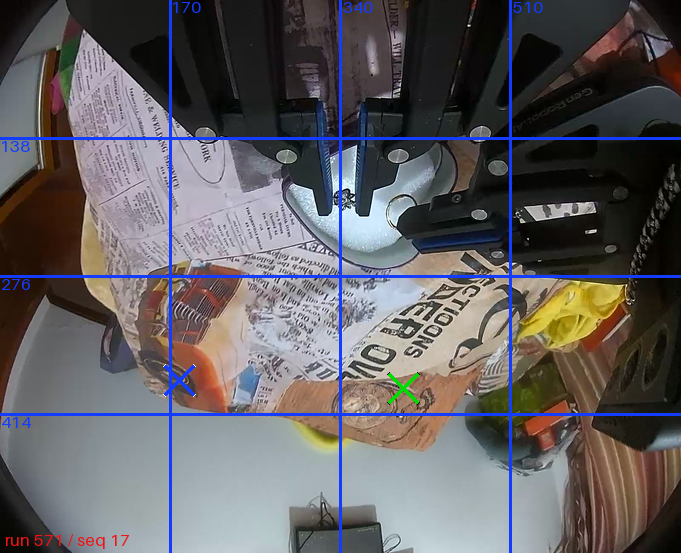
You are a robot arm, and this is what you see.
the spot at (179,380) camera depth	436 mm
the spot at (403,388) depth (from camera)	455 mm
